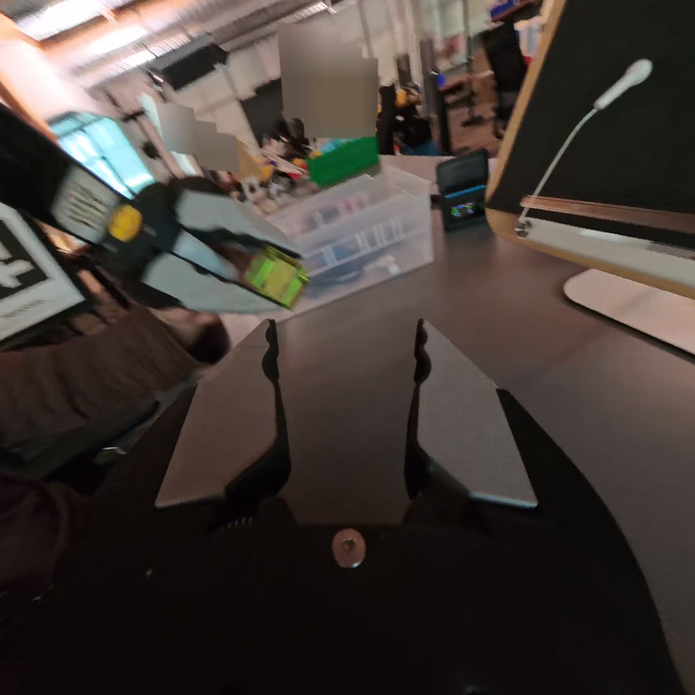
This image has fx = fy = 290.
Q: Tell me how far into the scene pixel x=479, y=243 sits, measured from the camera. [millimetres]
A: 407
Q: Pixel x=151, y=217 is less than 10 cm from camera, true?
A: no
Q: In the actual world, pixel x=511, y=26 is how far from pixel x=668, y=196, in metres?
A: 2.482
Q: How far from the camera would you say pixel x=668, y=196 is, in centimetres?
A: 15.2
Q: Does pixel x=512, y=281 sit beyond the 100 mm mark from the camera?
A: yes
